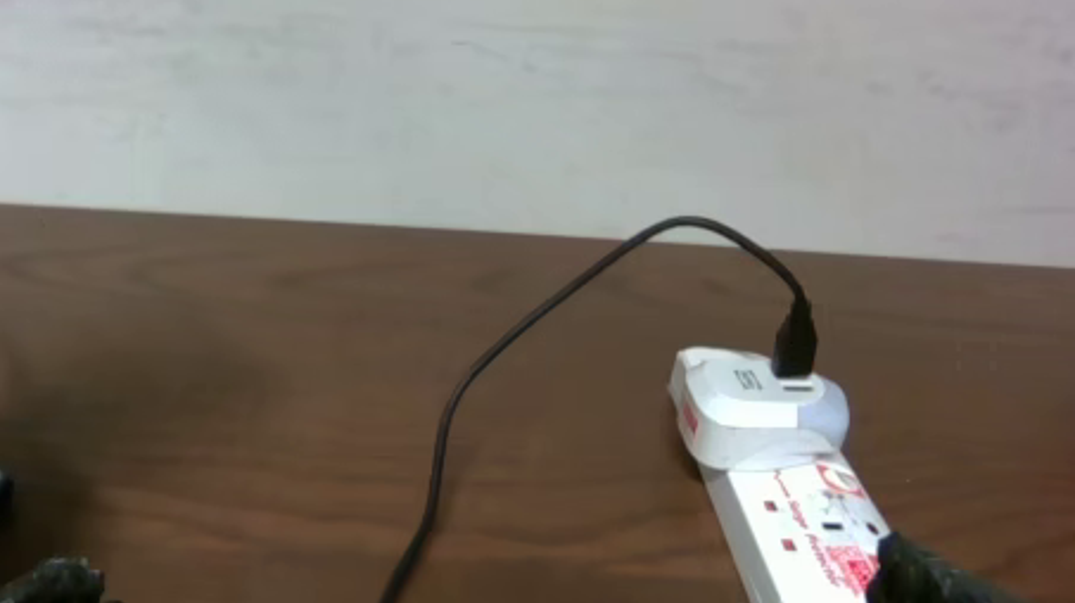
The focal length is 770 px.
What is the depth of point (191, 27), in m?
0.550
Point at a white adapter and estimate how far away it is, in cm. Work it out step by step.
Location: (762, 423)
Opposite edges: (731, 552), (868, 497)
Span in pixels = √((868 − 731)² + (552 − 497)²) = 148 px
Physical span ≈ 6.1 cm
Distance = focal length × physical span ÷ span in pixels = 770 × 6.1 ÷ 148 = 31.7 cm
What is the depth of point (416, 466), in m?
0.364
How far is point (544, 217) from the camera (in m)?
0.614
